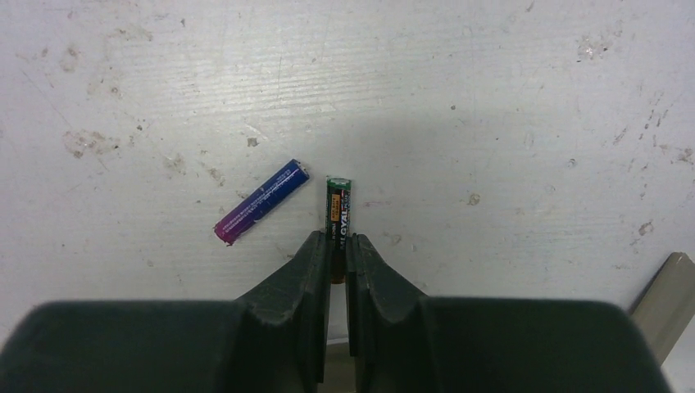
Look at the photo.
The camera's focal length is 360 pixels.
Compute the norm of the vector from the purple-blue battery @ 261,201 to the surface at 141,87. Somewhere around 0.065 m.
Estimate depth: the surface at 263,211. Around 0.140 m.
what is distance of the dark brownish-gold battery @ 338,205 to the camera The dark brownish-gold battery @ 338,205 sits about 0.140 m away.
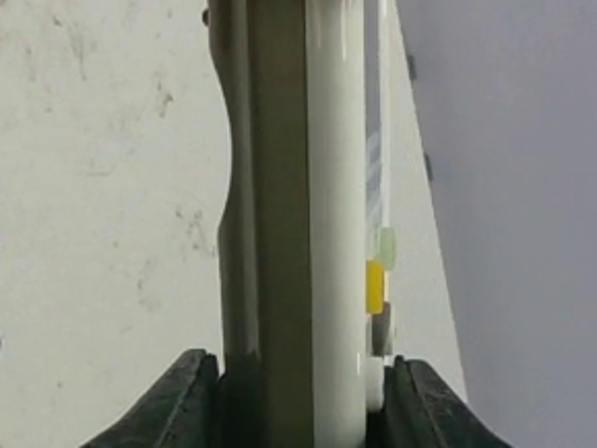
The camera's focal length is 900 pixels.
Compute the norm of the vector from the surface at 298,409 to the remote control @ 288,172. Somewhere around 0.030 m.
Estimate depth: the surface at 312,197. Around 0.109 m.
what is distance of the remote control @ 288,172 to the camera The remote control @ 288,172 sits about 0.109 m away.
